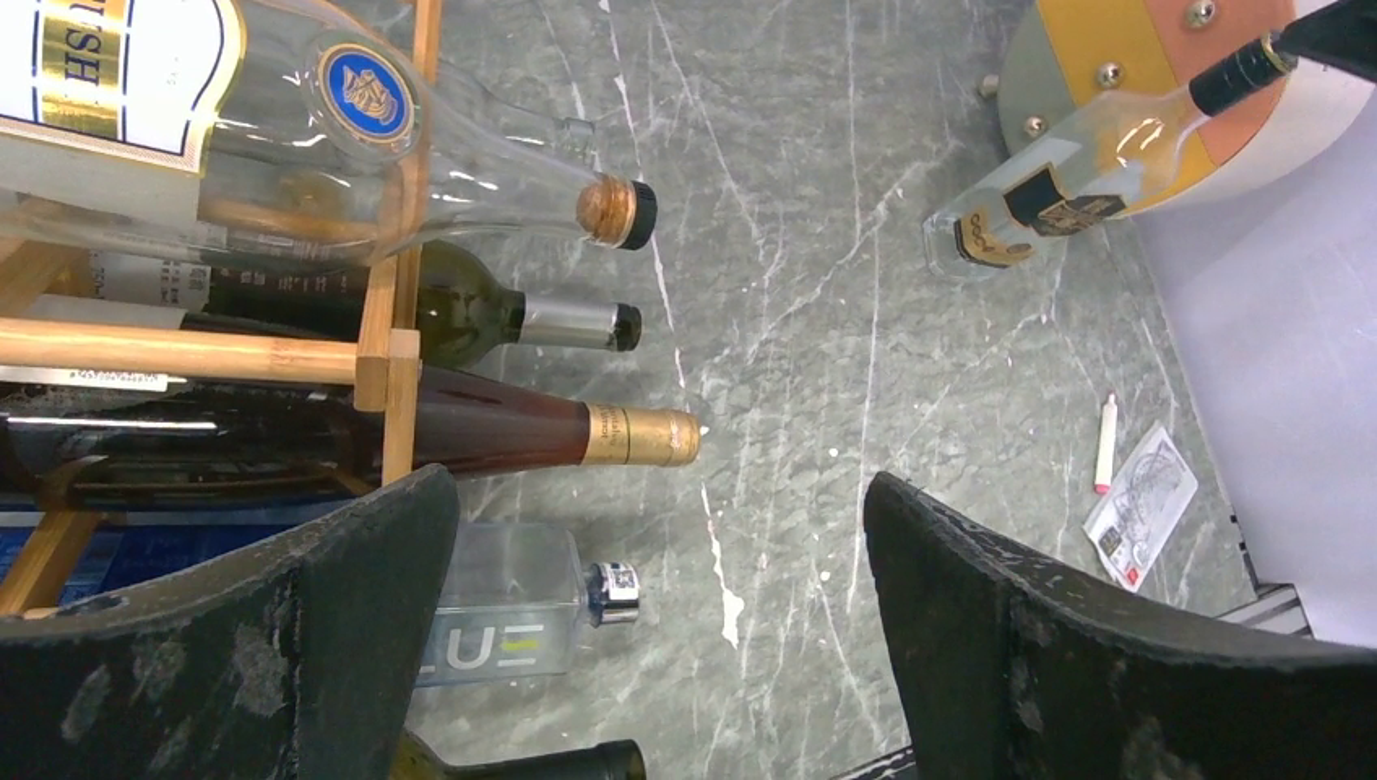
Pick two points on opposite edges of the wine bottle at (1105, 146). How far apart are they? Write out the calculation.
Real span ≈ 8.0 cm
Endpoints: (1085, 106), (1134, 203)
Apparent span = √((1134 − 1085)² + (203 − 106)²) = 109 px
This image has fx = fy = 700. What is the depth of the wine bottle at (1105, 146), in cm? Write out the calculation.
Depth = focal length × real span ÷ apparent span = 700 × 8.0 ÷ 109 = 51.4 cm
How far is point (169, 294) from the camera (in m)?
0.271
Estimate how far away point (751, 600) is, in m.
0.492
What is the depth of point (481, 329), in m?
0.370
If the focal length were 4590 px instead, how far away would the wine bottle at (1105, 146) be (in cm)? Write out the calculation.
Depth = focal length × real span ÷ apparent span = 4590 × 8.0 ÷ 109 = 336.9 cm
